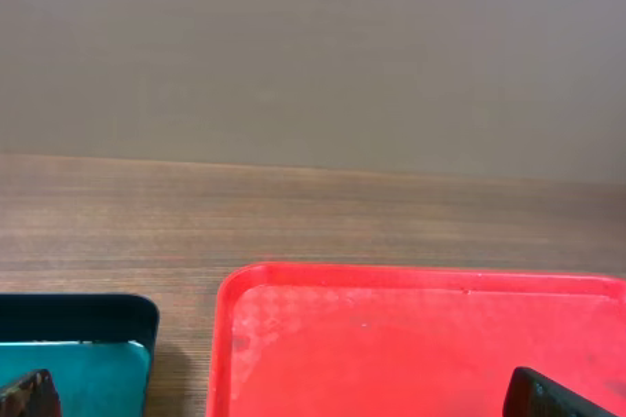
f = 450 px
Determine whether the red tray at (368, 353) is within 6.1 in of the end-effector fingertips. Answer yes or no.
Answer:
No.
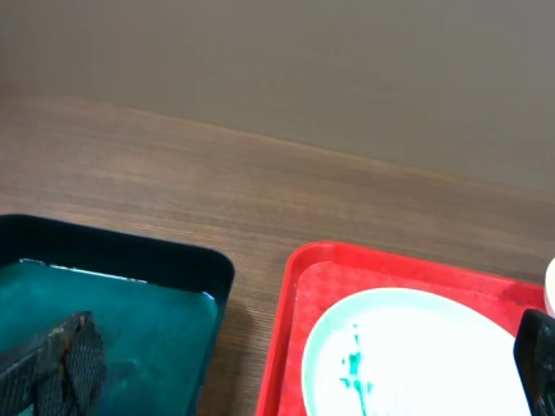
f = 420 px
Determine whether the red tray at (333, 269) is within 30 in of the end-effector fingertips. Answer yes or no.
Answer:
Yes.
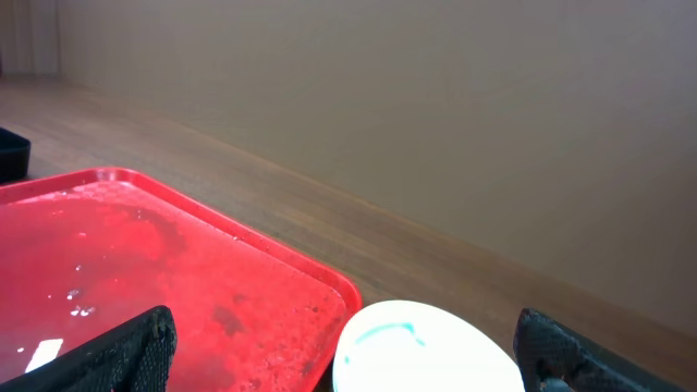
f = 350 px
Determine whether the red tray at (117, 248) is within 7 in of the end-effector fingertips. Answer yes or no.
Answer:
No.
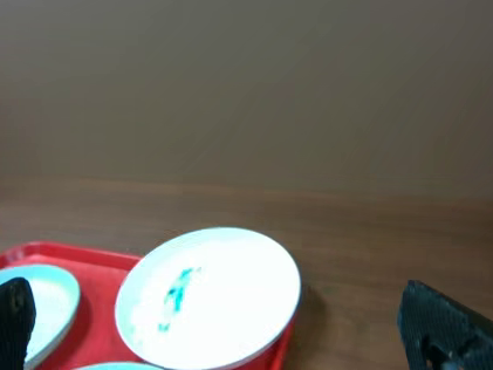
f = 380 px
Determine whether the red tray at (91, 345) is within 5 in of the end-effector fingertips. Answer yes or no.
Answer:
No.
